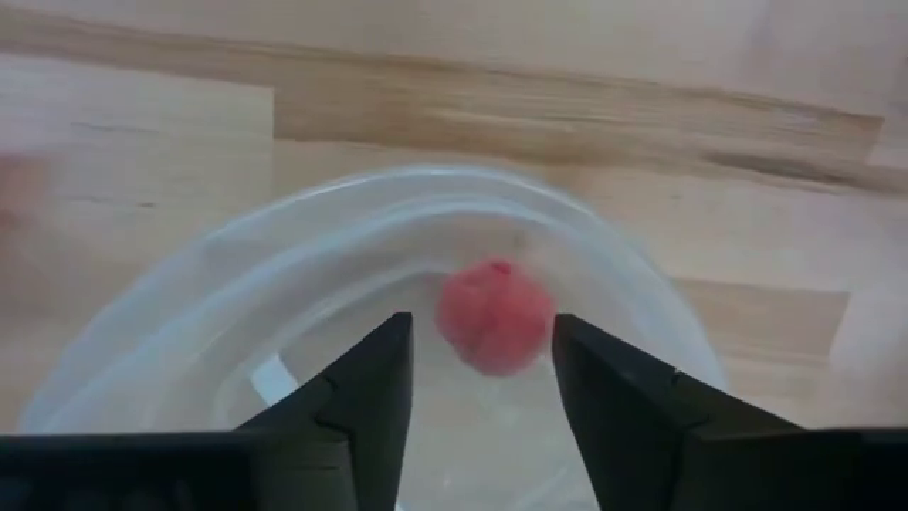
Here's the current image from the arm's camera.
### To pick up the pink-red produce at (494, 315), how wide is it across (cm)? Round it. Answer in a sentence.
The breadth of the pink-red produce at (494, 315) is about 3 cm.

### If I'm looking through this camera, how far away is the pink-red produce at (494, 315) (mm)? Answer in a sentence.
The pink-red produce at (494, 315) lies at roughly 137 mm from the camera.

